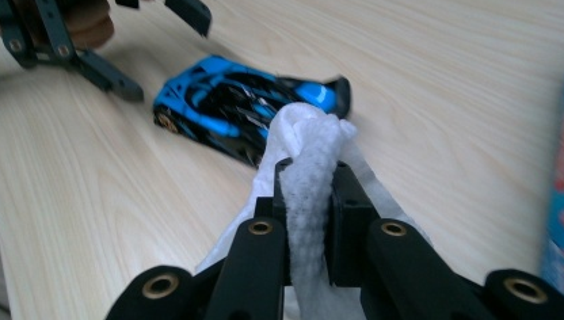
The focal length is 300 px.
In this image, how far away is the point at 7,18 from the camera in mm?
173

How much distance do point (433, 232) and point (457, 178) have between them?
38mm

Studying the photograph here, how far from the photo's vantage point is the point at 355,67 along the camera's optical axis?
0.236m

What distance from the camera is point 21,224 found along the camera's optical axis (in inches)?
7.40

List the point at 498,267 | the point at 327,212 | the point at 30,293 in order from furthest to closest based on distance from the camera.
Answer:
1. the point at 30,293
2. the point at 498,267
3. the point at 327,212

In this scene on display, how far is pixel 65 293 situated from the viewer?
157 mm

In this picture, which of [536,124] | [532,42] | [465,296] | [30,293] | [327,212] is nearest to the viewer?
[465,296]

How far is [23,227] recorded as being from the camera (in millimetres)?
186

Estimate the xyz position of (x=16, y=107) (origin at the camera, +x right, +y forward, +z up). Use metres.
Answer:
(-0.242, 0.265, 0.048)

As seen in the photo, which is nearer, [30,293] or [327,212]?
[327,212]

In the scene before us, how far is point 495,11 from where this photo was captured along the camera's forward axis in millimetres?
256

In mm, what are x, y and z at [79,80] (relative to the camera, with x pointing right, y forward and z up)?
(-195, 279, 76)

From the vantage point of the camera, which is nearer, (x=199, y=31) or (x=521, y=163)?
(x=521, y=163)

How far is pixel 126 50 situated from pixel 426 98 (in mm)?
286

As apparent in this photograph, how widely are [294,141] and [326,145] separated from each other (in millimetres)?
17

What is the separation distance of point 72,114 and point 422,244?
11.23 inches

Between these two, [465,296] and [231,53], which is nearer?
[465,296]

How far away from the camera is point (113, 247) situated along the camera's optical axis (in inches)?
6.71

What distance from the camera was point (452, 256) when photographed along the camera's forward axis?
143 mm

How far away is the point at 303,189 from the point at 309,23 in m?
0.245

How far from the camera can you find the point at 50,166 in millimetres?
216

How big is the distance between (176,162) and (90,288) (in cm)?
8.7

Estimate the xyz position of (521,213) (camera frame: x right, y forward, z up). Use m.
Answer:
(0.123, 0.151, -0.028)
